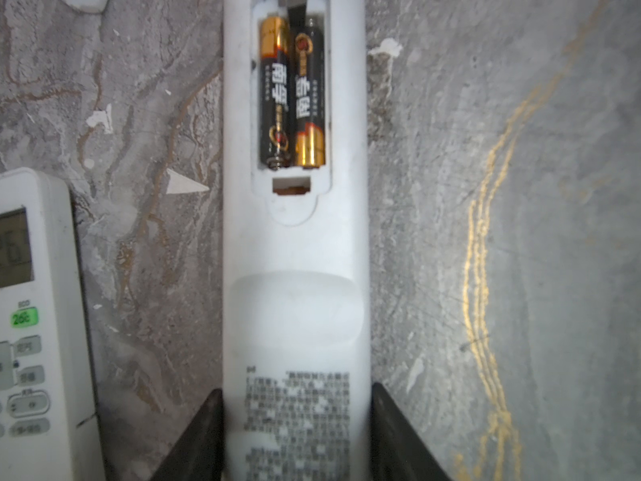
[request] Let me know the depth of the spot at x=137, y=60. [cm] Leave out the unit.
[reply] 11.2
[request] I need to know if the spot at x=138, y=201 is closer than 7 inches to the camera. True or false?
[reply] True
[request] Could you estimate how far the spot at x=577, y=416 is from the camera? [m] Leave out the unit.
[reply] 0.094
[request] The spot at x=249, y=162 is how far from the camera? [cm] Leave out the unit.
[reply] 8.5
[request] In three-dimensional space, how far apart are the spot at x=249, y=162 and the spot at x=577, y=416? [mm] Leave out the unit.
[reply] 131
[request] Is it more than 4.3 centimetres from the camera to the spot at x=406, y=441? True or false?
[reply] True
